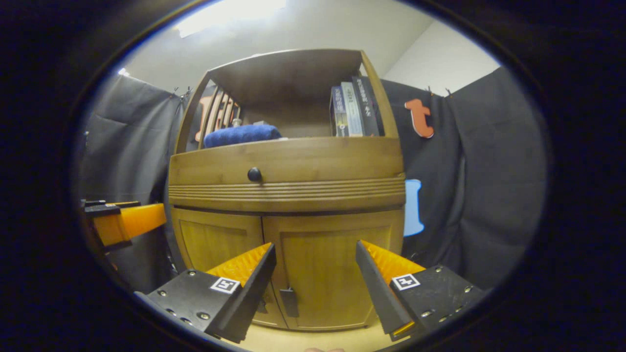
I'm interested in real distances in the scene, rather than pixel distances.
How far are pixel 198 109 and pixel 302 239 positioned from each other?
96.7cm

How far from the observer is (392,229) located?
0.265m

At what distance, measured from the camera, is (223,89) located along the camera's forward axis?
1.709ft

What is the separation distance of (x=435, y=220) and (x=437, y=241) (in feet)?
0.527

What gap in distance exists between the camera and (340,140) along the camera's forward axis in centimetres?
28.1

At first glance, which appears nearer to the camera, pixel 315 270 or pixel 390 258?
pixel 390 258

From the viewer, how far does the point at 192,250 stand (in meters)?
0.267

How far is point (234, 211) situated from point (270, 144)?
0.168 m

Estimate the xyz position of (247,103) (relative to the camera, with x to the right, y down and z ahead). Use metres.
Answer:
(-0.345, -0.454, 0.682)

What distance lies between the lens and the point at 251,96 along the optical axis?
2.070ft

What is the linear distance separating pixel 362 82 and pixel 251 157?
0.446m

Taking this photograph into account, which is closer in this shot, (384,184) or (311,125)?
(384,184)

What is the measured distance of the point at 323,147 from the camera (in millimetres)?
281

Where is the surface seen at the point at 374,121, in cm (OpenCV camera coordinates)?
(16.4, -17.9, 37.4)

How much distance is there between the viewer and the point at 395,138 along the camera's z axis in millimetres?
281

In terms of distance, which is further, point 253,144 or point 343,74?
point 343,74

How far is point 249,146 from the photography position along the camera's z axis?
289 millimetres

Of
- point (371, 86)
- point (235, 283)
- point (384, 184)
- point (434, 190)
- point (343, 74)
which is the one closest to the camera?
point (235, 283)

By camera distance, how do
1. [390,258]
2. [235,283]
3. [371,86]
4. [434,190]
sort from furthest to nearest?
[434,190] → [371,86] → [390,258] → [235,283]

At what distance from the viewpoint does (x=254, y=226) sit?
274mm

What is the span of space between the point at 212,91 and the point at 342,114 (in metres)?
0.857

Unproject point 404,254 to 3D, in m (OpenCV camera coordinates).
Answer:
(0.470, 0.437, 0.624)

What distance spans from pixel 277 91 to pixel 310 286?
0.833m
